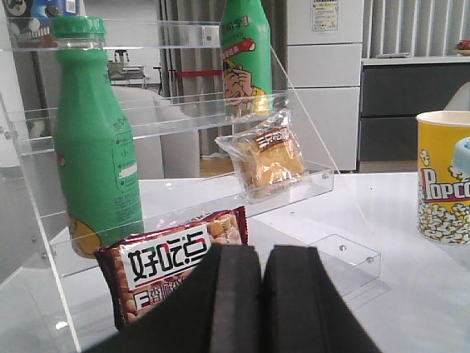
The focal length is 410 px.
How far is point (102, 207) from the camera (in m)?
0.35
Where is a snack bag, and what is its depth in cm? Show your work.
Location: (144, 266)
Edge pixels: (109, 289), (246, 233)
Size in pixels = √((246 − 109)² + (289 − 233)²) = 148 px
Physical size ≈ 13.4 cm
Distance = focal length × physical size / size in pixels = 410 × 13.4 / 148 = 37.1 cm
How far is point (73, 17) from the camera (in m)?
0.32
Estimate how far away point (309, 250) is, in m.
0.11
